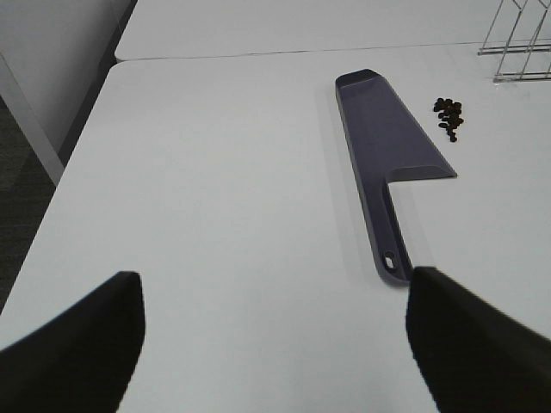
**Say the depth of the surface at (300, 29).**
I'd estimate 72.1 centimetres.

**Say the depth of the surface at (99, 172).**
I'd estimate 51.7 centimetres.

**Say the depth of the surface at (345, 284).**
I'd estimate 39.5 centimetres.

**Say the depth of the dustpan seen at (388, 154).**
I'd estimate 50.3 centimetres.

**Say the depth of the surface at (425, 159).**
I'd estimate 49.4 centimetres.

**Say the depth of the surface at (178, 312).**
I'd estimate 38.6 centimetres.

